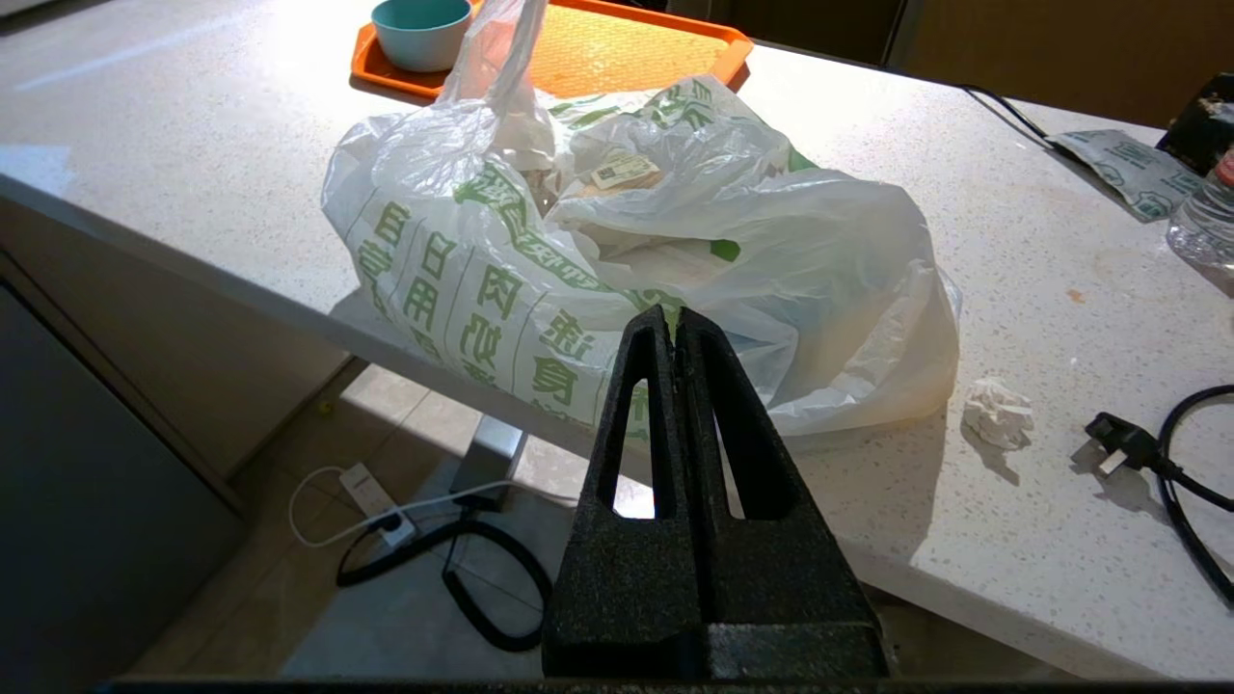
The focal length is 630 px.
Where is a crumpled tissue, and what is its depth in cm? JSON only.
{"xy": [999, 412], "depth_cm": 37.5}
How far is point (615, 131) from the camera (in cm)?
39.1
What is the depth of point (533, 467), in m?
1.29
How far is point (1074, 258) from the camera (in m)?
0.50
